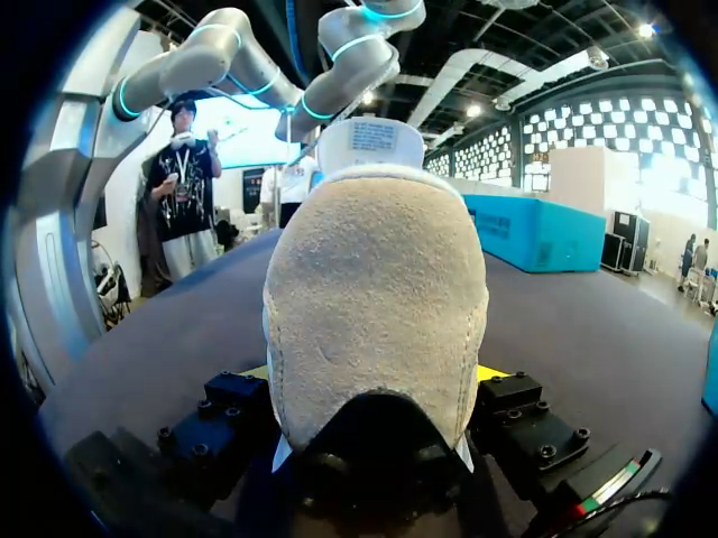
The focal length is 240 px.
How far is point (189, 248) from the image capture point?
1.14m

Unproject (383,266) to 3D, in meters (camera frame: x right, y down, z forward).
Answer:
(0.002, -0.002, 0.062)

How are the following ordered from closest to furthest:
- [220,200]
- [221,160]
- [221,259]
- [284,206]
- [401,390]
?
[401,390], [221,259], [221,160], [284,206], [220,200]

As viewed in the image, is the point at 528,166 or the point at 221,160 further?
the point at 528,166

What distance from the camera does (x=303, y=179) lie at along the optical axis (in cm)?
270.6

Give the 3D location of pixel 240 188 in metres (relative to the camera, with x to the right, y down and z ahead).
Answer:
(-2.791, -1.807, 4.111)

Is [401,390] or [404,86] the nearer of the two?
[401,390]

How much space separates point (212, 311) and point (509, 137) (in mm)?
7748

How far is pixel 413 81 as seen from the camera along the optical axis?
440.1 centimetres

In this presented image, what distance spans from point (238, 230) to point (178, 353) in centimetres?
401.9

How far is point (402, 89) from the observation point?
4964mm

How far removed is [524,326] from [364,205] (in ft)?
0.76

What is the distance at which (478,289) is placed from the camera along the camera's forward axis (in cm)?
6.6

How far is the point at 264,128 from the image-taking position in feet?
4.80

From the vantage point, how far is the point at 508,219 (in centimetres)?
43.4

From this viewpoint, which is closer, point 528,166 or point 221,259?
point 221,259

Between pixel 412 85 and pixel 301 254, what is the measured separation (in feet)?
23.07

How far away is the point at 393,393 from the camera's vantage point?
5.5 cm

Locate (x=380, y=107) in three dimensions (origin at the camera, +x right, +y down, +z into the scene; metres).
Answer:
(0.183, -5.034, 5.749)

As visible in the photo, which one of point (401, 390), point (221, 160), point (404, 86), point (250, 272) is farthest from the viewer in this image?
point (404, 86)

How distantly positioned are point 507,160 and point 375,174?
7.56m

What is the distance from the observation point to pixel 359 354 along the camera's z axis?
5.9 centimetres

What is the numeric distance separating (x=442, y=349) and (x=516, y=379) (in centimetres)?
4.7
